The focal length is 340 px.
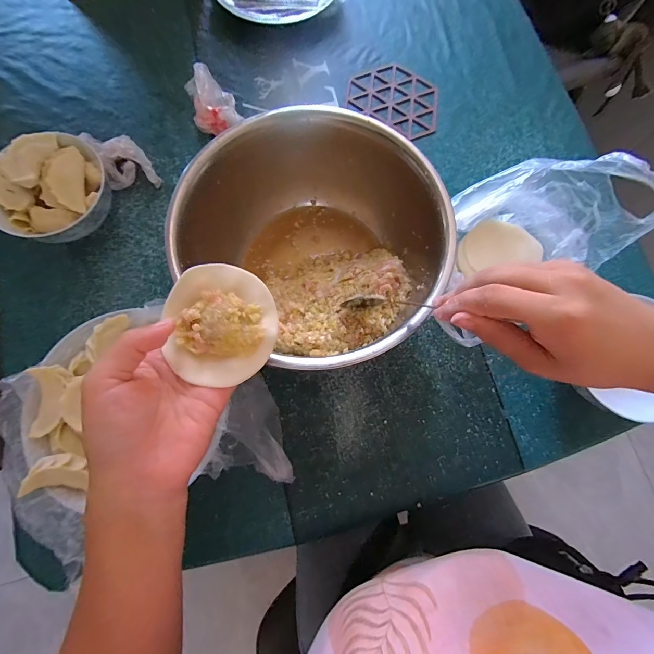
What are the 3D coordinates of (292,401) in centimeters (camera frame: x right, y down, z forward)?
(-3.8, 8.2, 37.5)

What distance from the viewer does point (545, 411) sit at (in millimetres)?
374

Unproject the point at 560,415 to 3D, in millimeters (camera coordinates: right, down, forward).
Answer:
(255, 97, 373)

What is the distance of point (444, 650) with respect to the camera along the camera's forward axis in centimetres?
21.7

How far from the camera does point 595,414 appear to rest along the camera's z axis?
0.362 metres

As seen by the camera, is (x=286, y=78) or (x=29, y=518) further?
(x=286, y=78)

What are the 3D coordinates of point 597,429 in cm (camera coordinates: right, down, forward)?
(28.7, 10.9, 36.3)

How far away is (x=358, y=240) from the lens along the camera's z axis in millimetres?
420

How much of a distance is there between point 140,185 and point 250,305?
319mm

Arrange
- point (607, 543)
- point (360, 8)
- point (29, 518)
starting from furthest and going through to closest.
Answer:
point (607, 543) > point (360, 8) > point (29, 518)

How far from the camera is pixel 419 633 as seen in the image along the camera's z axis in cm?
22.7

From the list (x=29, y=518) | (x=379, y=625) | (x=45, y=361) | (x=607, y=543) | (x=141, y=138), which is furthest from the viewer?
(x=607, y=543)

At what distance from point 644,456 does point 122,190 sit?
1.503 meters

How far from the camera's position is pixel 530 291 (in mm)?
186

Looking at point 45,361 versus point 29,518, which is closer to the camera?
point 29,518

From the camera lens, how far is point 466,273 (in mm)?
391

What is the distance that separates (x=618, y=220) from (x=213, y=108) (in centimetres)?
47.8

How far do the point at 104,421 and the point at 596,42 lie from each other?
1.187m

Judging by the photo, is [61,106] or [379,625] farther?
[61,106]

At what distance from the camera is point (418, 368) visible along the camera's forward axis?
15.16 inches

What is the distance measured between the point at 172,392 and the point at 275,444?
130mm

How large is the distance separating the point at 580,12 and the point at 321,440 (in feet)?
3.776

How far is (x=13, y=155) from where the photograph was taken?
35.8 centimetres
